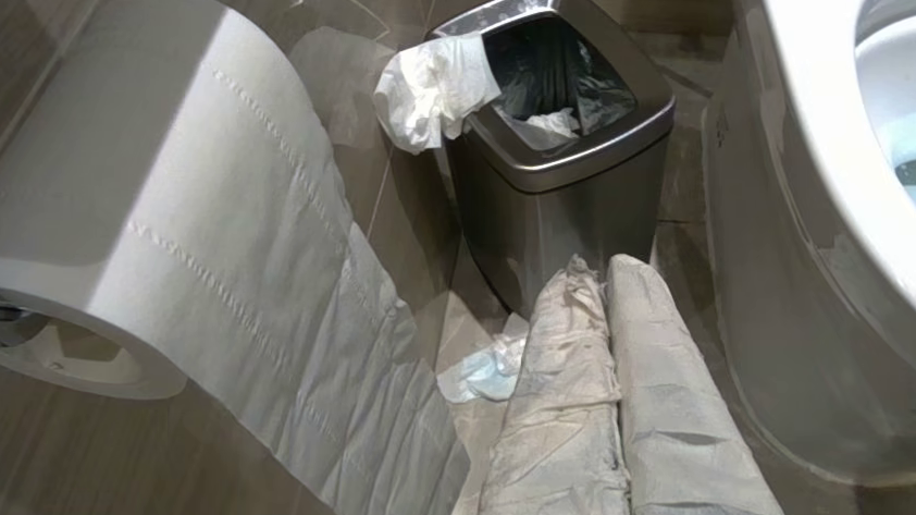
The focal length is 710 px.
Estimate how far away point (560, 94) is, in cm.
79.0
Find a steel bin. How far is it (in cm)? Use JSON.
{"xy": [555, 195], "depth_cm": 64.3}
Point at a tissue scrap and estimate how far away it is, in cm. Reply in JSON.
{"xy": [490, 369], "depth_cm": 85.7}
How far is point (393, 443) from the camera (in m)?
0.363
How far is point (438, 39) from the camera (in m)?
0.659
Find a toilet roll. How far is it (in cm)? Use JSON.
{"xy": [131, 195], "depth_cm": 17.6}
